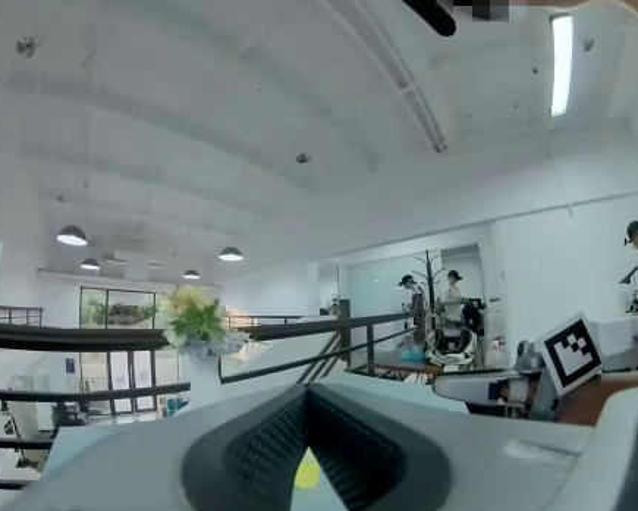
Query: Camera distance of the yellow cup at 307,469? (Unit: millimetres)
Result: About 291 mm.
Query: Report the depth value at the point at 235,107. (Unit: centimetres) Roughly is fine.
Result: I'd say 256 cm.
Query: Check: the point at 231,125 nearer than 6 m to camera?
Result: yep
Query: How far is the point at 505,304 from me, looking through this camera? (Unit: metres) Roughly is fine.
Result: The point at 505,304 sits about 2.63 m away.
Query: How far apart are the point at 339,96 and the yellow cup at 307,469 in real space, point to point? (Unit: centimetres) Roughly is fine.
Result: About 327 cm apart.
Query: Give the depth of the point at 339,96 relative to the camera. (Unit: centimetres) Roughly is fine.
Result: Close to 251 cm.
